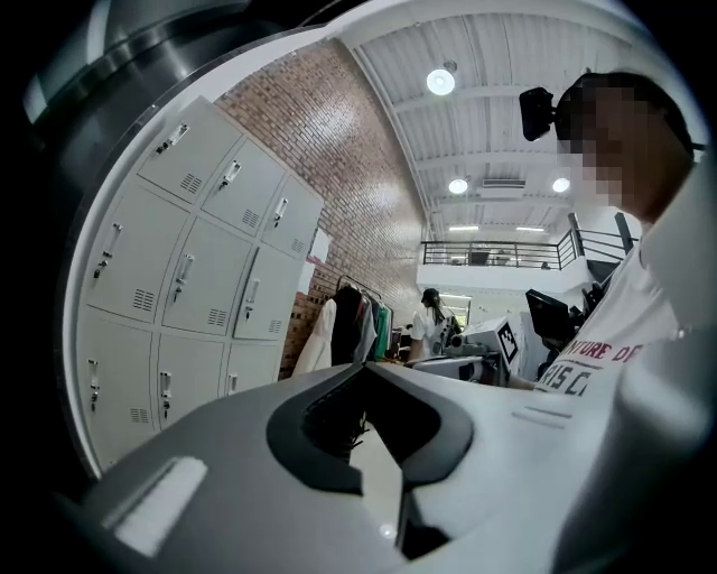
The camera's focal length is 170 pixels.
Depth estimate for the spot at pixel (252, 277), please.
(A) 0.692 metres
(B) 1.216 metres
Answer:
(A) 0.692 metres
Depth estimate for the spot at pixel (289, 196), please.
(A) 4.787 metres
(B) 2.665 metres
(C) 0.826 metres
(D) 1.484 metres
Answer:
(C) 0.826 metres
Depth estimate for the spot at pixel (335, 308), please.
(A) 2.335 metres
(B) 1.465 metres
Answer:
(B) 1.465 metres
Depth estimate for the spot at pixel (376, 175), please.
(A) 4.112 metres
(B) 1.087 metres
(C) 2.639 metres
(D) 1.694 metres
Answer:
(C) 2.639 metres
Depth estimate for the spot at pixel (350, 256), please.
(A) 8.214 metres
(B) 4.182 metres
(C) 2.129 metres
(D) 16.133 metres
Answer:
(C) 2.129 metres
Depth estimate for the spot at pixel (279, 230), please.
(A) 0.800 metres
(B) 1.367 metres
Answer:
(A) 0.800 metres
